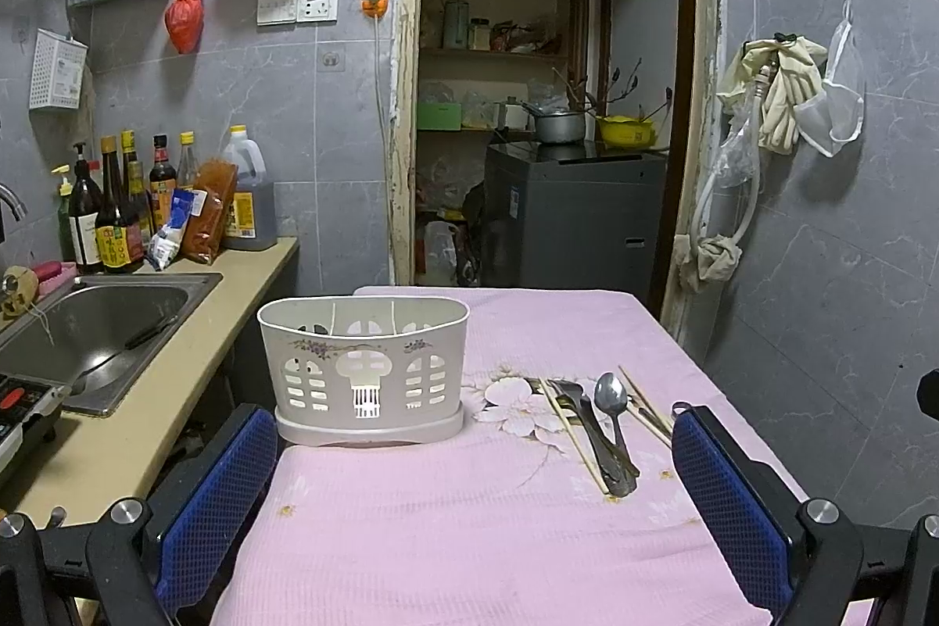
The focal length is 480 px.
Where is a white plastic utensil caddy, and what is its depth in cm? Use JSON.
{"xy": [363, 373], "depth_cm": 39.3}
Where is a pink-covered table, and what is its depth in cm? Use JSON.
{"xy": [467, 549], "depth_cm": 31.5}
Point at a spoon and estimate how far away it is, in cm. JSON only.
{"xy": [612, 400], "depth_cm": 48.3}
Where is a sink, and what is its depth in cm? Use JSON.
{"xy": [92, 330], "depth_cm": 69.3}
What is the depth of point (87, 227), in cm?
69.8
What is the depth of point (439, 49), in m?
2.04
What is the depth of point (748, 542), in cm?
6.7
